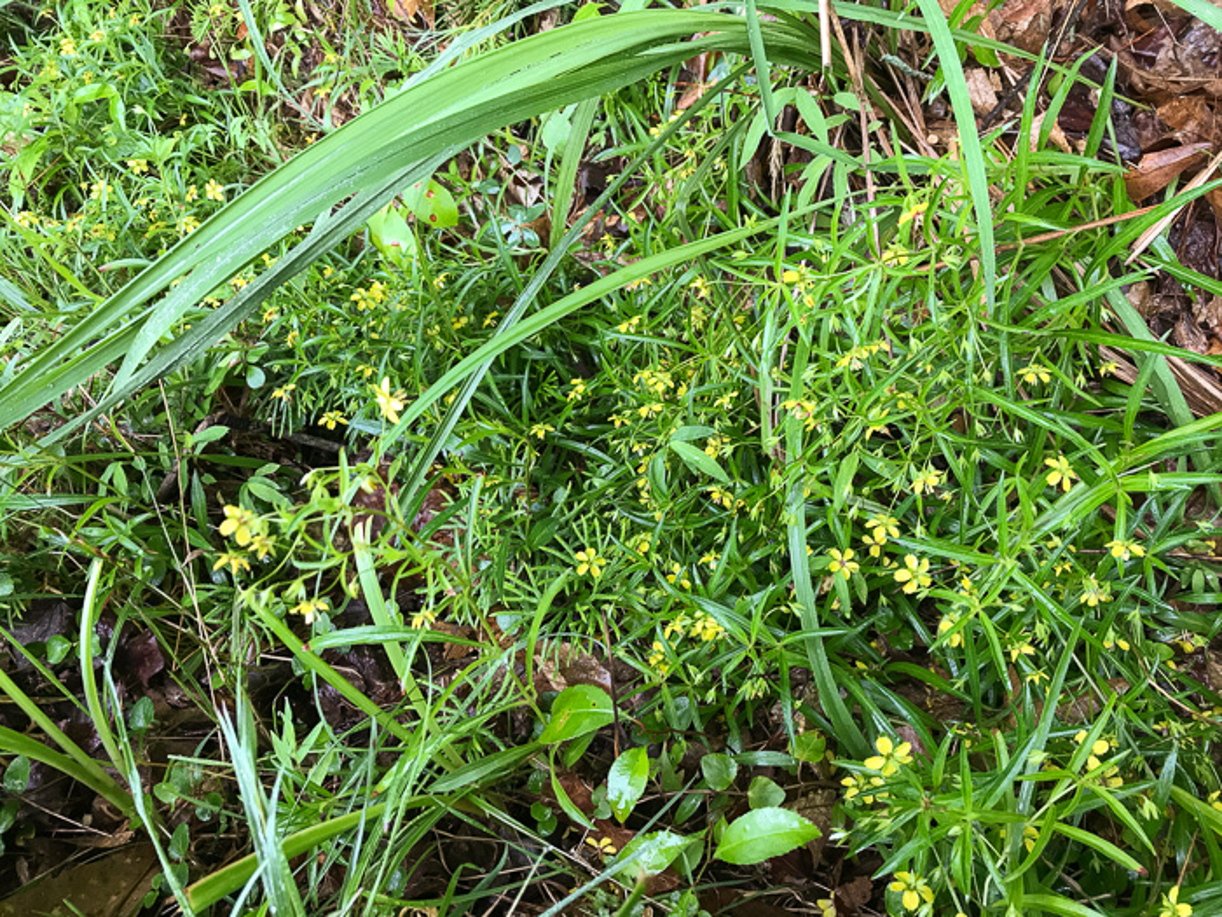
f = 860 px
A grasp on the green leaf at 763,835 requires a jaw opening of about 3 cm.
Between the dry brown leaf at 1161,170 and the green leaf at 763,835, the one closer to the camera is the green leaf.
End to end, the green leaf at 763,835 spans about 6 cm.
